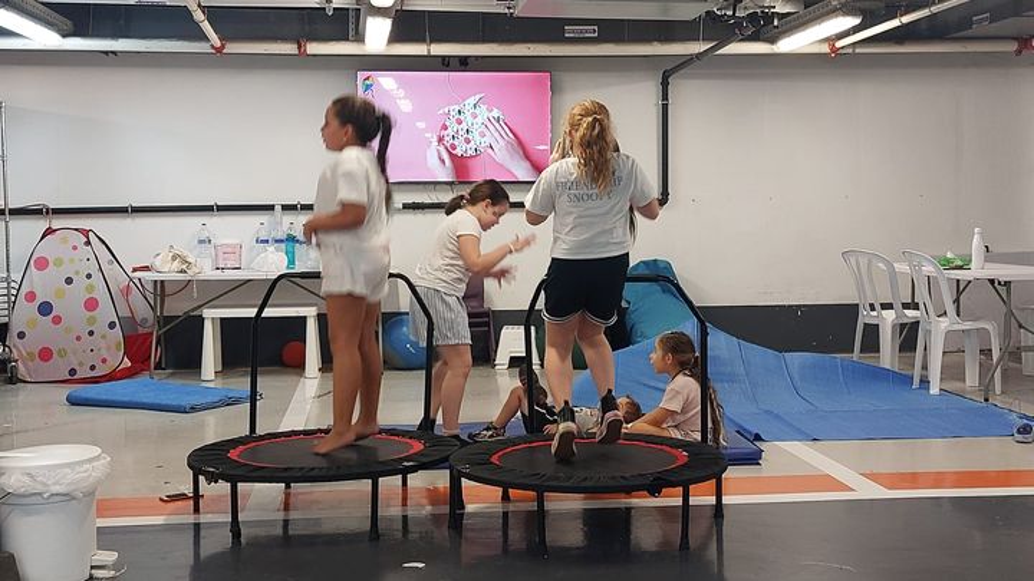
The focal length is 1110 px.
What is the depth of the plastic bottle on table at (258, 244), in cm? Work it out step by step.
Edges: (266, 222), (244, 267)
Actual size: about 41.6 cm
Size in the image = sqrt((266 - 244)^2 + (267 - 222)^2) = 50 px
Depth = focal length * actual size / size in the image = 1110 * 41.6 / 50 = 923.5 cm
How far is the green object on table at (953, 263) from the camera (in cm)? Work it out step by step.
Edges: (937, 262), (970, 262)
Actual size: about 23.6 cm
Size in the image = 970 - 937 = 33 px
Depth = focal length * actual size / size in the image = 1110 * 23.6 / 33 = 793.8 cm
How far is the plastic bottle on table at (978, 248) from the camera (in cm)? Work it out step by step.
Edges: (978, 227), (977, 270)
Actual size: about 29.3 cm
Size in the image = sqrt((978 - 977)^2 + (270 - 227)^2) = 43 px
Depth = focal length * actual size / size in the image = 1110 * 29.3 / 43 = 756.3 cm
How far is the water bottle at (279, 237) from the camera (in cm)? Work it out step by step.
Edges: (278, 222), (278, 251)
Actual size: about 23.9 cm
Size in the image = 251 - 222 = 29 px
Depth = focal length * actual size / size in the image = 1110 * 23.9 / 29 = 914.8 cm
